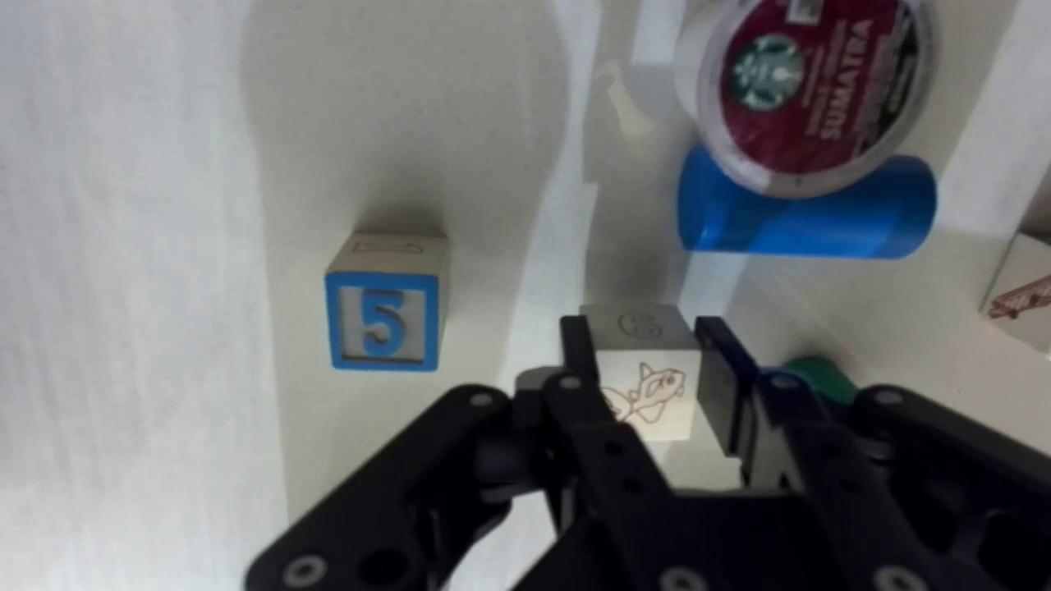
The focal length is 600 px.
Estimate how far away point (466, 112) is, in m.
0.165
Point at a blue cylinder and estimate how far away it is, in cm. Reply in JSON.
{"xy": [866, 222], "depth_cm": 15.1}
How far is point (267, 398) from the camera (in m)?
0.203
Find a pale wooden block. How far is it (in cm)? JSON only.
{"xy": [388, 269], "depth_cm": 15.4}
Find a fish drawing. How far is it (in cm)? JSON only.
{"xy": [644, 403], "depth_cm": 16.3}
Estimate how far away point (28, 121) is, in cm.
16.2
